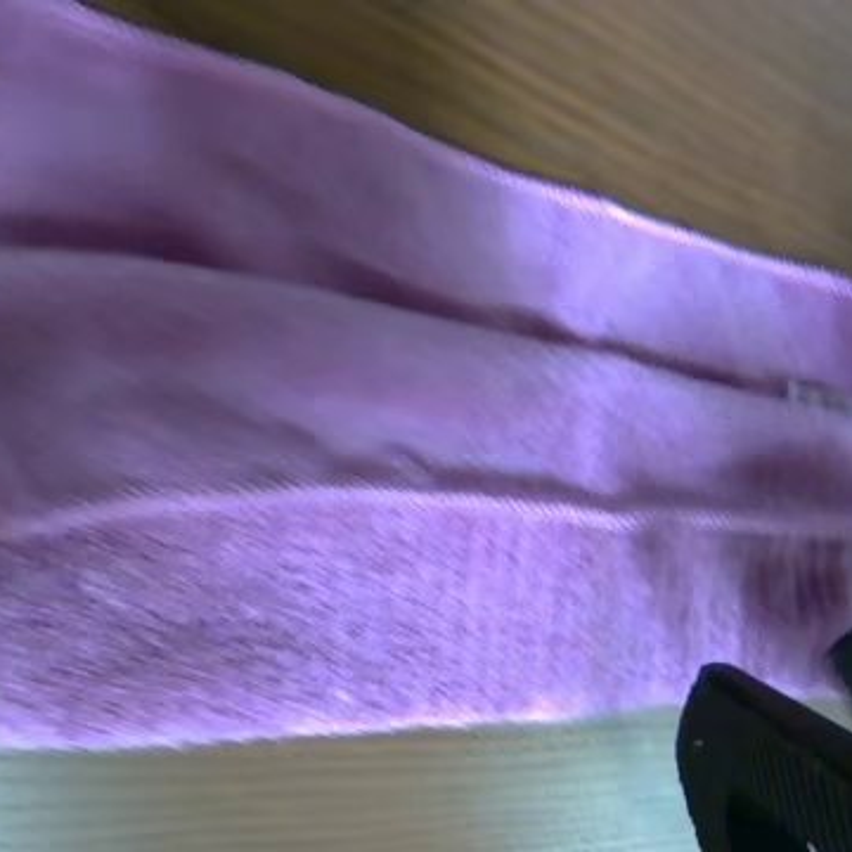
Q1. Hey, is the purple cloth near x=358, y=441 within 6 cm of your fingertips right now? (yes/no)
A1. no

